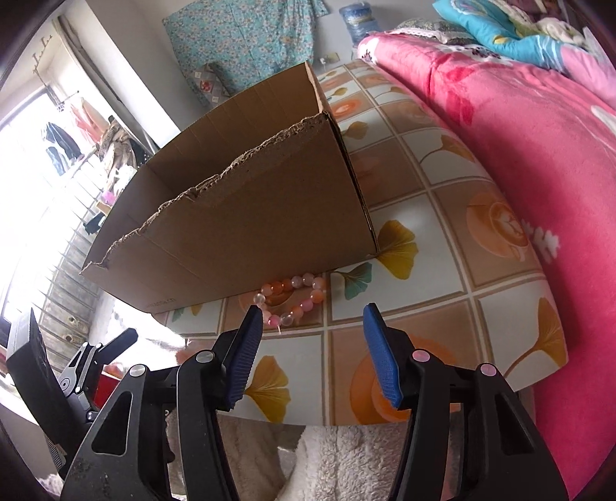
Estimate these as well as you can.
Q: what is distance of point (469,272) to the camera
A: The depth is 13.1 cm.
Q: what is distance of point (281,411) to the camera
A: The depth is 13.6 cm.
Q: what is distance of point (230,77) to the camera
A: The depth is 154.9 cm.
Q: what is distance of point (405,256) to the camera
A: The depth is 16.0 cm.
